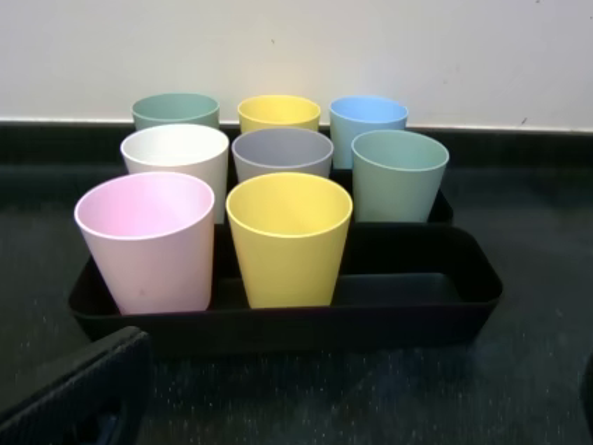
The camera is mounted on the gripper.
[request] How far is the spot at (x=18, y=35) from where the picture was taken? Use m. Use a full sentence.
[reply] In camera coordinates, the spot at (x=18, y=35) has a depth of 0.478m.
[request] Guess how far the spot at (x=411, y=337) is from the lens. Use m. Use a full sentence.
[reply] The spot at (x=411, y=337) is at a depth of 0.298m.
[request] Say how far the spot at (x=111, y=259) is from the spot at (x=18, y=35). Use m. Use a full sentence.
[reply] The spot at (x=111, y=259) and the spot at (x=18, y=35) sit about 0.339m from each other.
[request] Estimate how far from the lens the spot at (x=111, y=259) is. Use m. Use a full sentence.
[reply] From the lens, the spot at (x=111, y=259) is about 0.269m away.
[request] camera to the spot at (x=253, y=399) distance pls
Use m. Use a full sentence.
[reply] The spot at (x=253, y=399) has a depth from the camera of 0.270m.
[request] Can you tell if the spot at (x=351, y=413) is more than 0.6m away from the camera? True or false?
[reply] False.
[request] i need the depth for the spot at (x=0, y=0)
Use m. Use a full sentence.
[reply] The spot at (x=0, y=0) has a depth from the camera of 0.463m.
